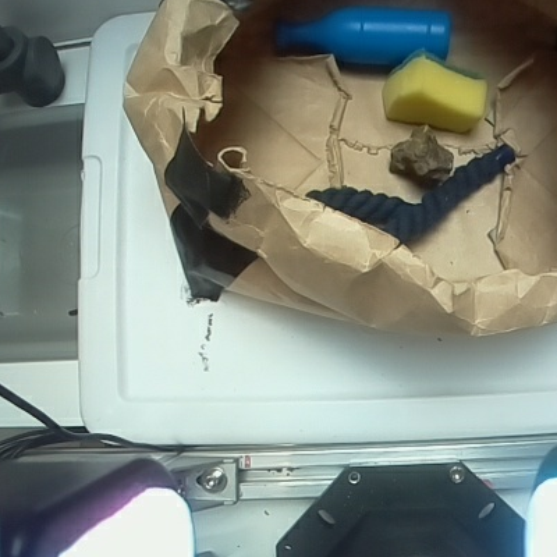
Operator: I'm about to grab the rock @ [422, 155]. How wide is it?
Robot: 28 millimetres wide.
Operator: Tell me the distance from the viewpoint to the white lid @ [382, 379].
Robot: It's 285 millimetres away.
